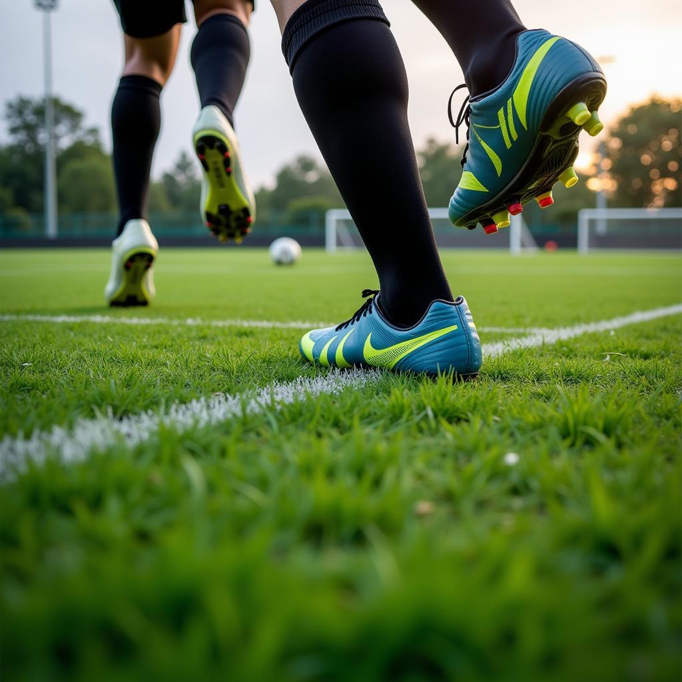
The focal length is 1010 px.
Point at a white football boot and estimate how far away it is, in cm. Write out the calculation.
Pixel: (222, 178)
Edges: (208, 106), (236, 242)
Span in pixels = sqrt((236 - 208)^2 + (242 - 106)^2) = 139 px
Real span ≈ 25.3 cm
Depth = focal length * real span / span in pixels = 1010 * 25.3 / 139 = 183.8 cm
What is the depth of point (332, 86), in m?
1.340
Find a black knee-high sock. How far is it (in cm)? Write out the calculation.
Pixel: (134, 142)
Edges: (118, 234), (138, 76)
Span in pixels = sqrt((138 - 118)^2 + (234 - 76)^2) = 159 px
Real span ≈ 34.0 cm
Depth = focal length * real span / span in pixels = 1010 * 34.0 / 159 = 216.0 cm
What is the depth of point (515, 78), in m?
1.323
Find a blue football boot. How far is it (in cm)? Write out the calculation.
Pixel: (527, 132)
Edges: (469, 228), (575, 46)
Span in pixels = sqrt((575 - 469)^2 + (228 - 46)^2) = 211 px
Real span ≈ 28.2 cm
Depth = focal length * real span / span in pixels = 1010 * 28.2 / 211 = 135.0 cm
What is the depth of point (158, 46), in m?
2.109
